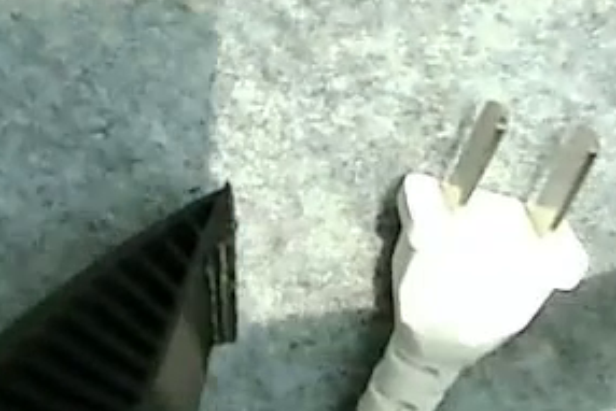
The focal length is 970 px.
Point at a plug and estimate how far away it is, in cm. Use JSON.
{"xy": [481, 254], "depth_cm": 13.0}
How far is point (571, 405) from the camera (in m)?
0.145
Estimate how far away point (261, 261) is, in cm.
13.4
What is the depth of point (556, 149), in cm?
12.7
